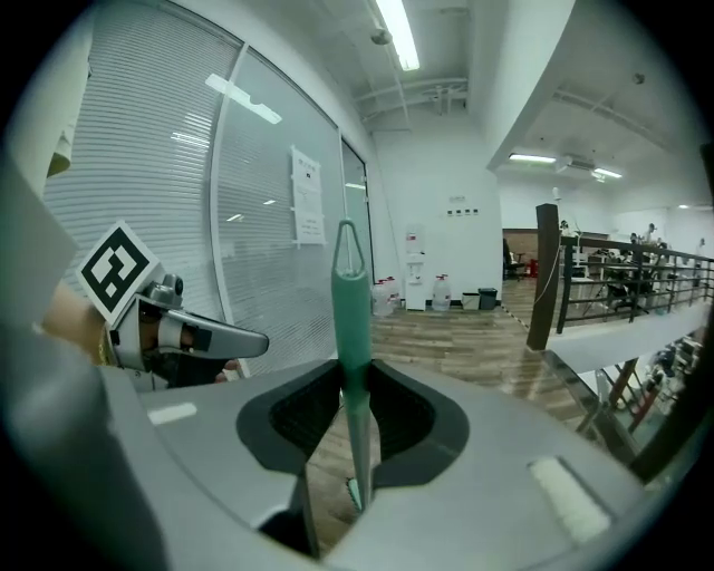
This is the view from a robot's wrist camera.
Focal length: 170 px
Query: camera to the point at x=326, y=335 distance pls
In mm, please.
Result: Around 1358 mm.
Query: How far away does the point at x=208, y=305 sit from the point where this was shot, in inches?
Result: Depth: 22.3 in.
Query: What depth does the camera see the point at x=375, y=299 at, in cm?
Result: Around 251.1 cm.
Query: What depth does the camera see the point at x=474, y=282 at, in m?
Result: Its depth is about 2.337 m.
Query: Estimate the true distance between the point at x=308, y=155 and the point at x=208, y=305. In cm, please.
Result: Best guess: 122.5 cm.
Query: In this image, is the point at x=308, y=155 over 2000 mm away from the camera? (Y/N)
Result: N
